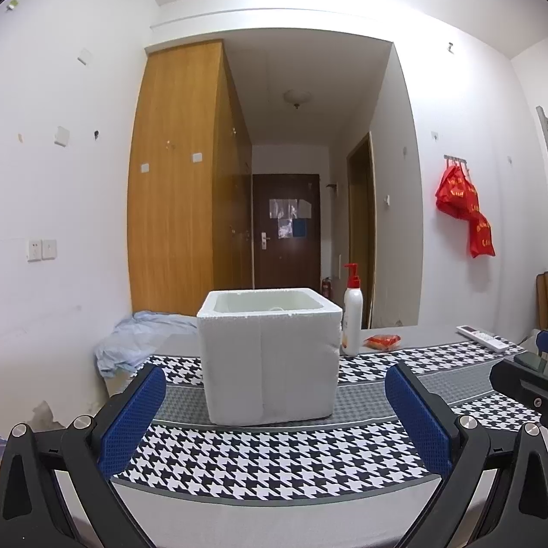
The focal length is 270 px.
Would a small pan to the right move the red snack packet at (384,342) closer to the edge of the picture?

No

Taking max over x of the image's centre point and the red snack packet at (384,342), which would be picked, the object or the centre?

The object

